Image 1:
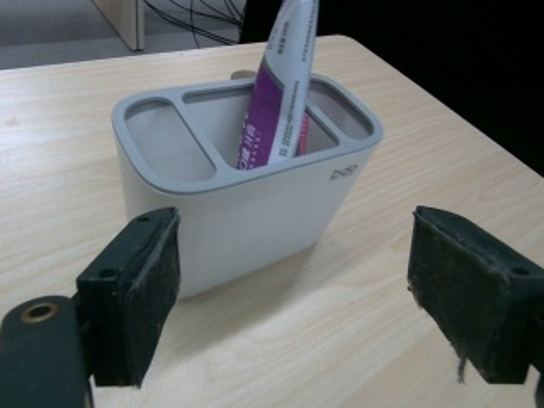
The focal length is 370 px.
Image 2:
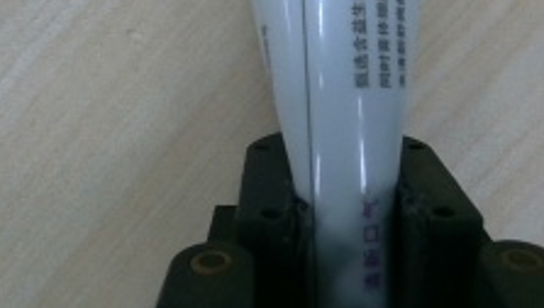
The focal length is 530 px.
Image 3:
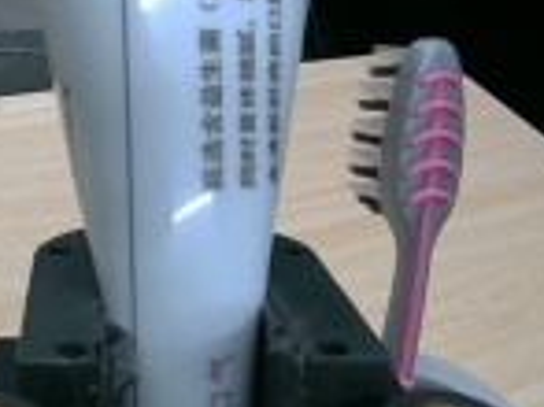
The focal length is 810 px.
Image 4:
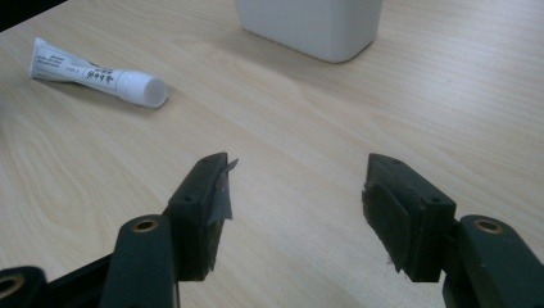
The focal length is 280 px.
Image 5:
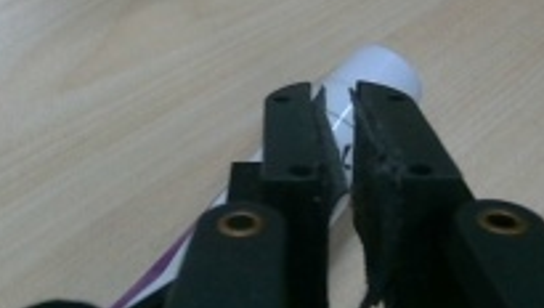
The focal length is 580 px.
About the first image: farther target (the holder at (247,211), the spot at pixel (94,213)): The spot at pixel (94,213)
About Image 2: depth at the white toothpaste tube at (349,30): 8 cm
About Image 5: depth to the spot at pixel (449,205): 8 cm
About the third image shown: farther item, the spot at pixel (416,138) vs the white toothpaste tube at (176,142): The spot at pixel (416,138)
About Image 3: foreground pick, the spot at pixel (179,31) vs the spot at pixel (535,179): The spot at pixel (179,31)
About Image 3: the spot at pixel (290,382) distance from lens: 8 cm
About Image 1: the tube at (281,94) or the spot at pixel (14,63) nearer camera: The tube at (281,94)
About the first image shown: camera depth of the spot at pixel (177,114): 21 cm
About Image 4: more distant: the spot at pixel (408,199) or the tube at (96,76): The tube at (96,76)
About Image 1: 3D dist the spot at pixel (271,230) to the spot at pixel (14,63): 155 cm
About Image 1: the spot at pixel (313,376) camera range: 23 cm
